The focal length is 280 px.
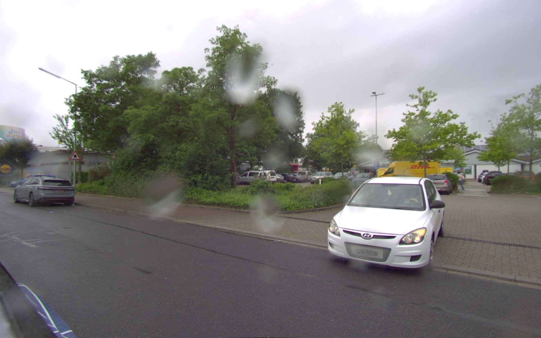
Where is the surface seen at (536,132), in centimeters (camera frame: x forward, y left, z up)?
(2040, -1959, 250)

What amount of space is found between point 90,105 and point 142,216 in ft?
39.1

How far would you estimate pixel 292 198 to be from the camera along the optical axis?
11498mm

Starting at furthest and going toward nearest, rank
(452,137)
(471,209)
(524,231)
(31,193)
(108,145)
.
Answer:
1. (108,145)
2. (452,137)
3. (31,193)
4. (471,209)
5. (524,231)

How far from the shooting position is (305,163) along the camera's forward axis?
55704 mm

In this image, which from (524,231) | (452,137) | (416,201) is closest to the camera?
(416,201)

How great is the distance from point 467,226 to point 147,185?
14557mm

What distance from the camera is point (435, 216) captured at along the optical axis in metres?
4.92

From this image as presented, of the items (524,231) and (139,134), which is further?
(139,134)

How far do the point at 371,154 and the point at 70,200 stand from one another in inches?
960

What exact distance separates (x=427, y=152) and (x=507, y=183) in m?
6.19

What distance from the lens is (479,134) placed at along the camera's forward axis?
79.2ft

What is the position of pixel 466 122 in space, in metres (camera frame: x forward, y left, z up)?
(25.21, -17.92, 4.00)

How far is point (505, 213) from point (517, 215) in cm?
43

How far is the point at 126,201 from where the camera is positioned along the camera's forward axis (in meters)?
16.7

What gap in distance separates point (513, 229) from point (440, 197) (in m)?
2.61

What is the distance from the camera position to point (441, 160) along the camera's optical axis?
86.2 feet

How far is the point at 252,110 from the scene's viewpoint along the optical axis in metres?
14.6

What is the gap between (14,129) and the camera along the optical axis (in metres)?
41.5

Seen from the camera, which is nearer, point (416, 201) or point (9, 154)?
point (416, 201)

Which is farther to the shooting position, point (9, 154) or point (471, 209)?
point (9, 154)

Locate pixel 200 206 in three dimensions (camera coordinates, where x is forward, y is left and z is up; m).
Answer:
(12.80, 3.01, -1.69)

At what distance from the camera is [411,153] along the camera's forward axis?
893 inches
